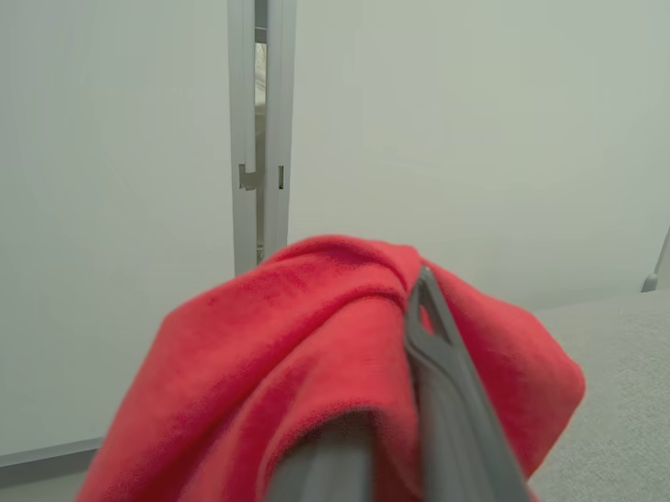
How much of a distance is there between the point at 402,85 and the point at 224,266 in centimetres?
38.6

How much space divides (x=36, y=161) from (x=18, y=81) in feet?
0.304

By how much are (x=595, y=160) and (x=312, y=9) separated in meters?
0.631

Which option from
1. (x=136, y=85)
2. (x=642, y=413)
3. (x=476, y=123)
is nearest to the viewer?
(x=642, y=413)

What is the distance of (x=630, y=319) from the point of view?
1.860ft

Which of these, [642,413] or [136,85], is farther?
[136,85]

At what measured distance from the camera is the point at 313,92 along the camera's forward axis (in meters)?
0.647

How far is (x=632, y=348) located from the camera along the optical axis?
0.495 metres

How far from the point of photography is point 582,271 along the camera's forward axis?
3.192 ft

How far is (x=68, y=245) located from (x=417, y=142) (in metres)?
0.519

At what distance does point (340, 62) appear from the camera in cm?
64.2

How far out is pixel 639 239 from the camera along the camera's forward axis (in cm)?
99.7

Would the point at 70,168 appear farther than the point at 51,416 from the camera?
No

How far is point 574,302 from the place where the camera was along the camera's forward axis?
39.46 inches

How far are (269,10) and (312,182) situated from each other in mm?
241

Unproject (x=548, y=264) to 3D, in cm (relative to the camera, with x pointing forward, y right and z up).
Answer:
(92.8, 45.5, -2.9)

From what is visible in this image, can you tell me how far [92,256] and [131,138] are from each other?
0.168 meters

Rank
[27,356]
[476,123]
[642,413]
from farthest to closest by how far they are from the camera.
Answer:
1. [476,123]
2. [27,356]
3. [642,413]

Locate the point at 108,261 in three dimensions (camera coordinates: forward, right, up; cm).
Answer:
(64.6, -30.6, -1.4)

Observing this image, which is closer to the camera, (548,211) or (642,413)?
(642,413)

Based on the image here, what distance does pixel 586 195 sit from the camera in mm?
891

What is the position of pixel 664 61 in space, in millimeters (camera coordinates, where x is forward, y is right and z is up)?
(820, 654, 379)

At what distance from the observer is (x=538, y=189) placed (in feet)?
2.769
